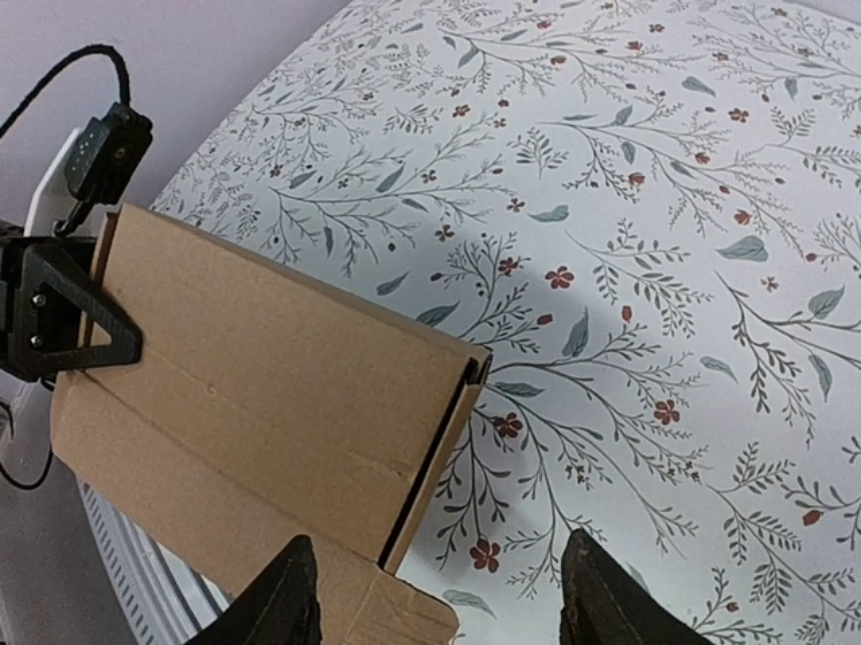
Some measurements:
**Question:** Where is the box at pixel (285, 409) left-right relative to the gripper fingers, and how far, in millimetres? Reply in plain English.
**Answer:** Laterally, the box lies away from the gripper tips by 56 millimetres left.

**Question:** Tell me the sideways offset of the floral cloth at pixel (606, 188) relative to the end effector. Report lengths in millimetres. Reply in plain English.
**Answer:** The left/right displacement of the floral cloth relative to the tool tip is 119 millimetres right.

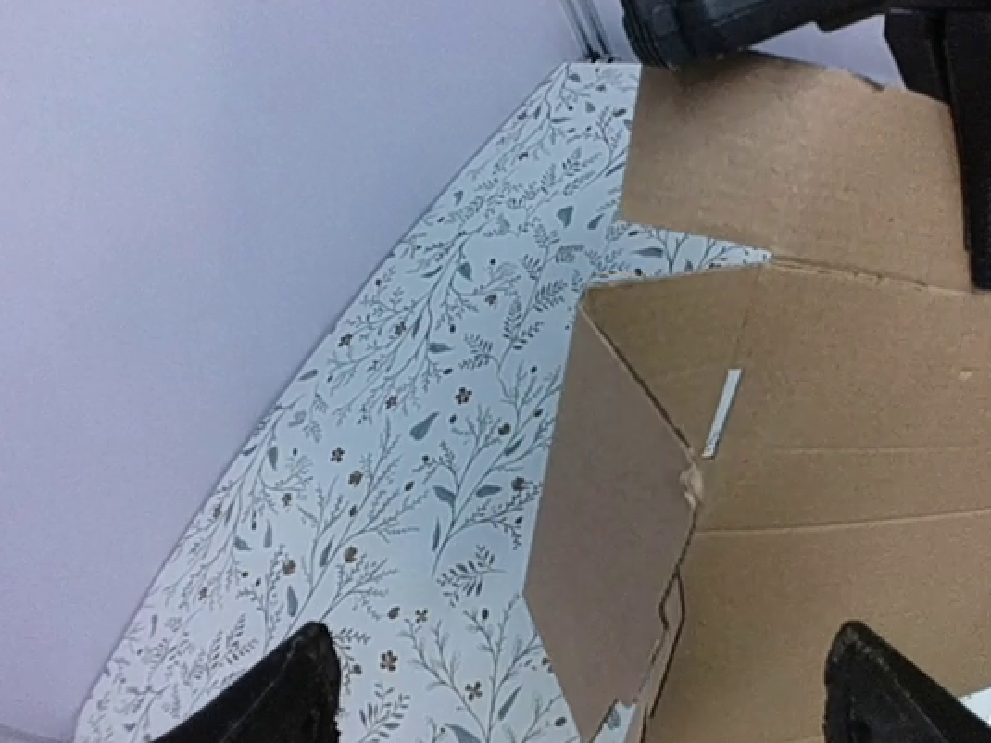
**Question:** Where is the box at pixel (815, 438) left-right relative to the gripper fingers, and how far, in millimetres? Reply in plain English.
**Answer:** Laterally, the box lies away from the gripper tips by 71 millimetres right.

